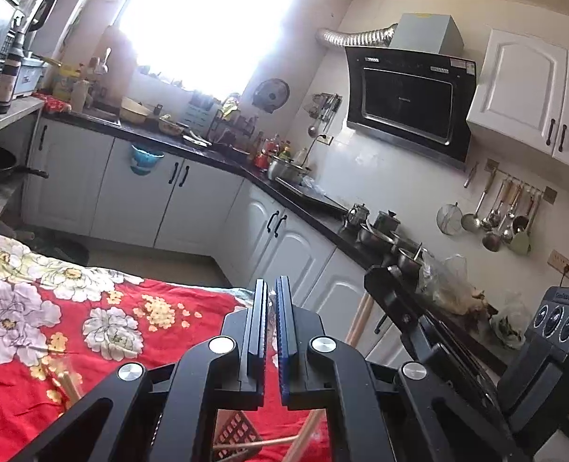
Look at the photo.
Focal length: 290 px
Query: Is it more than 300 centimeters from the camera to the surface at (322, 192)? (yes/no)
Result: No.
